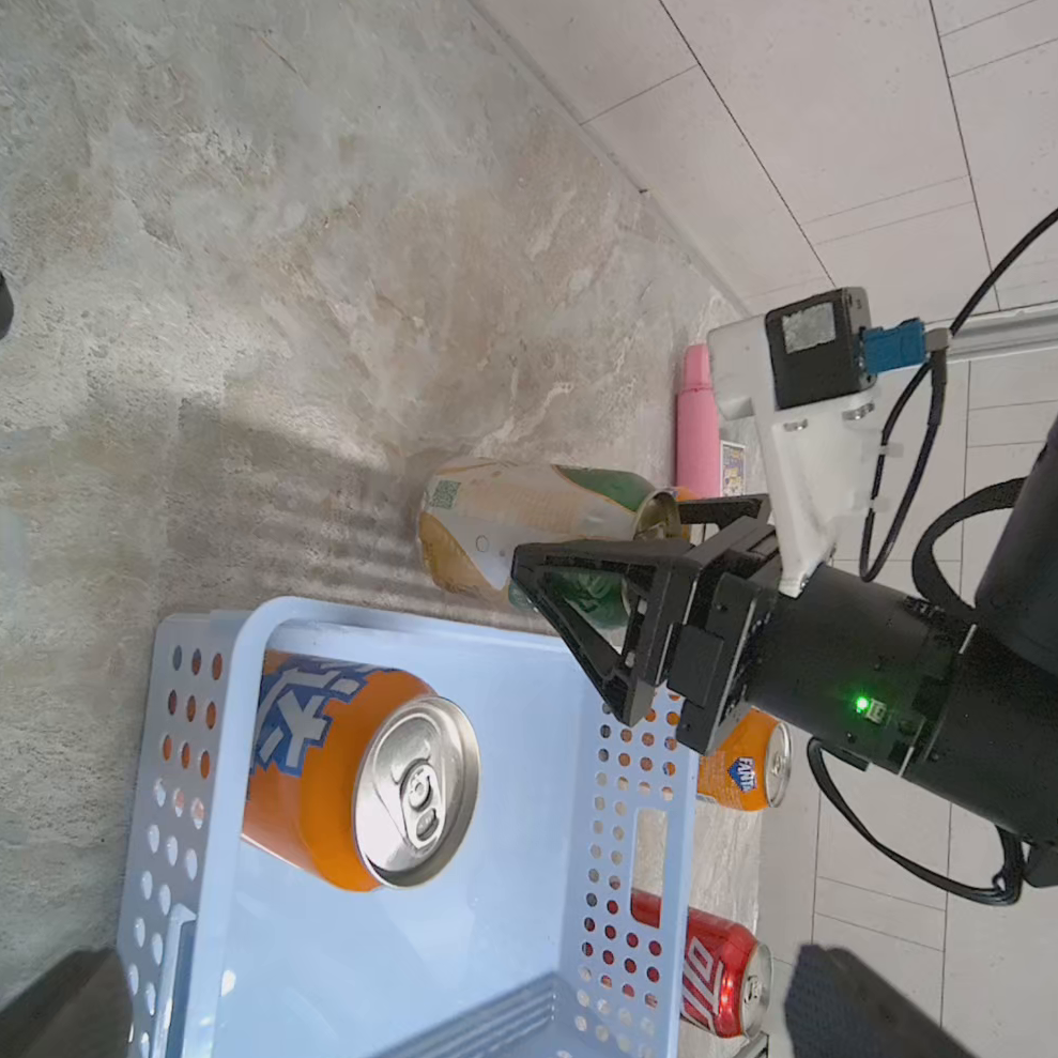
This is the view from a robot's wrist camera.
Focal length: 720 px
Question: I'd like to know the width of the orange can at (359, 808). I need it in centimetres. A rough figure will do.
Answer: 7 cm

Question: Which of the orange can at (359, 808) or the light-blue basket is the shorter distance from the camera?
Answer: the orange can

